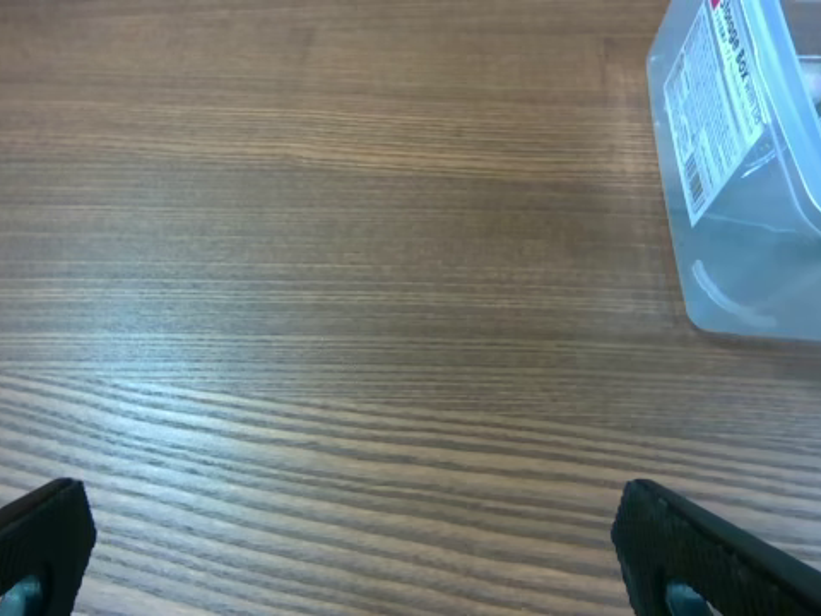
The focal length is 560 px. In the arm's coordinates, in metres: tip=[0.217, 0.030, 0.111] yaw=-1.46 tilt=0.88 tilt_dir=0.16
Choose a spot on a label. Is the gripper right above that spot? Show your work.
Label: pixel (712, 96)
Spot straight below the gripper: (377, 535)
Offset right in the image ≈ 0.132 m
Offset up in the image ≈ 0.152 m
Image right, in the arm's axes = (cos(yaw), sin(yaw)) = (cos(-1.46), sin(-1.46)) = (0.111, -0.994)
Image up, in the arm's axes = (-sin(yaw), cos(yaw)) = (0.994, 0.111)
Move = offset right * image right + offset up * image up = 0.132 * (0.111, -0.994) + 0.152 * (0.994, 0.111) = (0.166, -0.114) m
New position = tip + move = (0.217, 0.030) + (0.166, -0.114) = (0.383, -0.084) m
Distance to move = sqrt(0.166^2 + (-0.114)^2) = 0.201 m
Lined up (within 0.02 m)? 0.201 >= 0.02, so no
